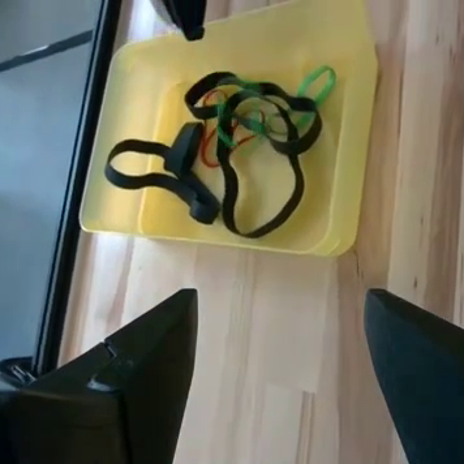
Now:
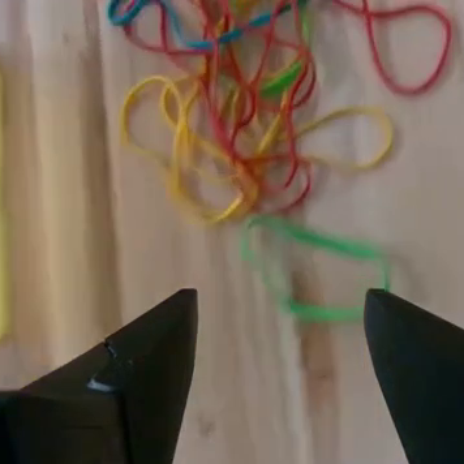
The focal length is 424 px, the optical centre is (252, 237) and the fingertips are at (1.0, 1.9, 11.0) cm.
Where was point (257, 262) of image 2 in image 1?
out of view
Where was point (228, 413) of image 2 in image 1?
out of view
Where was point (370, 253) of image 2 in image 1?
out of view
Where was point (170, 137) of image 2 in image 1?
out of view
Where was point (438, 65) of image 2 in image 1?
out of view
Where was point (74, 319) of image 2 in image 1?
[412, 248]
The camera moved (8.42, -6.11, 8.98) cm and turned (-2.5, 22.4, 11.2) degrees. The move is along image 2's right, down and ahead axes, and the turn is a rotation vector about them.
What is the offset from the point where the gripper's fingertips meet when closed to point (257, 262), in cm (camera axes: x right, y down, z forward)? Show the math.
In image 1: out of view, so can't triangulate
Depth ≈ 20.3 cm
Right of the camera = (x - centre x) · depth / focal length = (257 - 252) · 20.3 / 424 = 0.2 cm
Down from the camera = (y - centre y) · depth / focal length = (262 - 237) · 20.3 / 424 = 1.2 cm
Offset = (right, down, depth) - fingertips = (0.2, 1.2, 20.3) - (1.0, 1.9, 11.0) = (-0.8, -0.7, 9.3) cm
Would closing now pinch that exact spot? no
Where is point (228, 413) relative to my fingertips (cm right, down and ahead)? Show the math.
In image 1: out of view, so can't triangulate
Depth ≈ 20.1 cm
Right of the camera = (x - centre x) · depth / focal length = (228 - 252) · 20.1 / 424 = -1.1 cm
Down from the camera = (y - centre y) · depth / focal length = (413 - 237) · 20.1 / 424 = 8.3 cm
Offset = (right, down, depth) - fingertips = (-1.1, 8.3, 20.1) - (1.0, 1.9, 11.0) = (-2.1, 6.4, 9.1) cm
Would closing now pinch that exact spot? no
